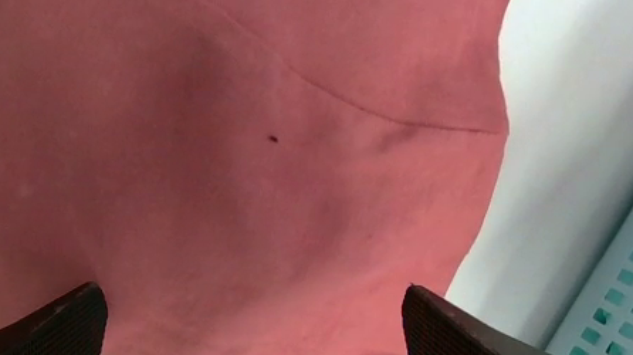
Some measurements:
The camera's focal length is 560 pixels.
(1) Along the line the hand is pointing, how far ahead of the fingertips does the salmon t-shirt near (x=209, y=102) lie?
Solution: 0.033 m forward.
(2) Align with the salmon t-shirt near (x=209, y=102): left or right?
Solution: The answer is left.
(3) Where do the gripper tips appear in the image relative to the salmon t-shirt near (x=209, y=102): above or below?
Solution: The gripper tips appear below the salmon t-shirt near (x=209, y=102) in the image.
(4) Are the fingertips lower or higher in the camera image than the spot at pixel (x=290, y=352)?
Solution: The fingertips are higher in the camera image.
